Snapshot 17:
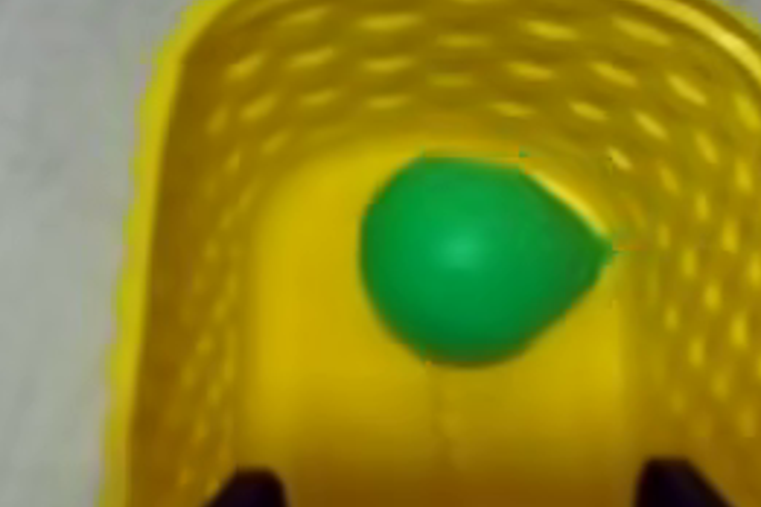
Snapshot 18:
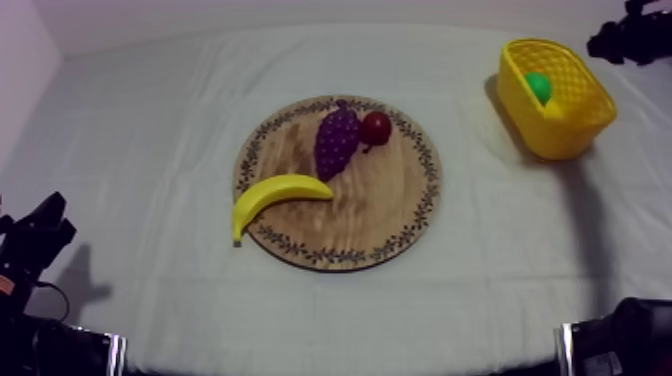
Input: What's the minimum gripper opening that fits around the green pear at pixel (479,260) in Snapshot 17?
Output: 0.067 meters
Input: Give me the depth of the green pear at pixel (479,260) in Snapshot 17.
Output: 0.329 meters
